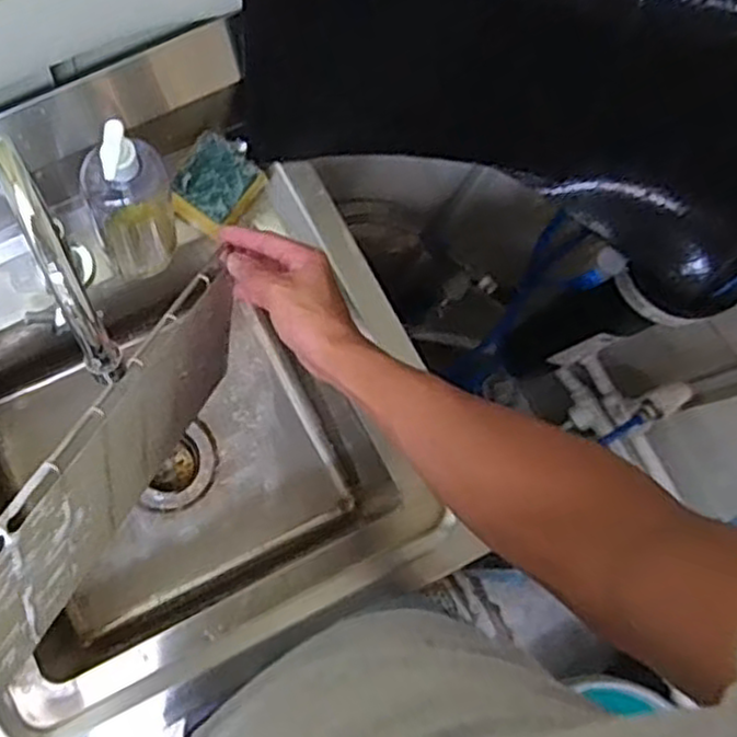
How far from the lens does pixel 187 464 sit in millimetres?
883

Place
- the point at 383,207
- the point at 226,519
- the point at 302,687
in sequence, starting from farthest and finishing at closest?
the point at 383,207, the point at 226,519, the point at 302,687

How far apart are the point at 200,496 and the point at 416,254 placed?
0.532m

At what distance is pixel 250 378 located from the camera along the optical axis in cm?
88.4

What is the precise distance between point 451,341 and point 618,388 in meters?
0.235

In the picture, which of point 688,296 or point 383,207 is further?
point 383,207

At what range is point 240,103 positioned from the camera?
68.4cm

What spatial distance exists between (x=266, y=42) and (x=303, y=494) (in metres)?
0.472

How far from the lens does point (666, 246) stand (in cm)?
72.2

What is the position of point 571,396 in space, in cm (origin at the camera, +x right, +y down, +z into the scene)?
(27.5, 4.2, 119.1)

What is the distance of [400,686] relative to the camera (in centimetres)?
40.1

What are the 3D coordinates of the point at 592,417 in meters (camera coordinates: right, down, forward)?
(0.301, 0.071, 1.177)

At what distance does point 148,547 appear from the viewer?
83.8 cm

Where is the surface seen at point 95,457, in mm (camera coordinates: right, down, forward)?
(-190, 61, 509)

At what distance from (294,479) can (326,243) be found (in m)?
0.283

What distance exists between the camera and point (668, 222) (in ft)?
2.335

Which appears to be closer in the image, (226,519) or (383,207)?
(226,519)

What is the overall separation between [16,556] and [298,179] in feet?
1.453

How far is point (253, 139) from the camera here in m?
0.710

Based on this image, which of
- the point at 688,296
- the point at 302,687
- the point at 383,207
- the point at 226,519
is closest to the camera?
the point at 302,687

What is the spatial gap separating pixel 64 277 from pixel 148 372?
0.147 m

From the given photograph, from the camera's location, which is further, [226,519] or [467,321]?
[467,321]

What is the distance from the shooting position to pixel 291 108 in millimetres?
686
